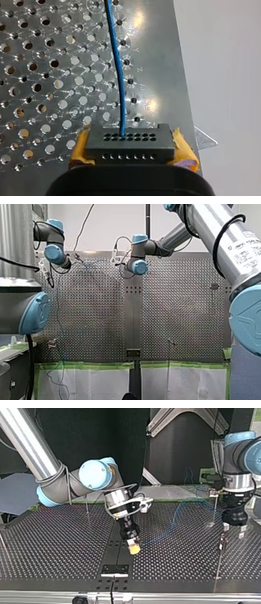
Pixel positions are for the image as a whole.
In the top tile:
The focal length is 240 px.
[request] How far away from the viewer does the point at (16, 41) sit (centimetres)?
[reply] It's roughly 22.7 centimetres from the lens.
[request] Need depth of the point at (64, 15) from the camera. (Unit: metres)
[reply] Approximately 0.237 metres.
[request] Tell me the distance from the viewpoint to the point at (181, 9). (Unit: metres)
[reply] It's roughly 0.272 metres from the lens.
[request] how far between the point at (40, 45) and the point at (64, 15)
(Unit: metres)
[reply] The distance is about 0.037 metres.
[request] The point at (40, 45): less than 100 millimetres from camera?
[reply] nope
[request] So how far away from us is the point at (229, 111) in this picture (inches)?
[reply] About 11.7 inches.
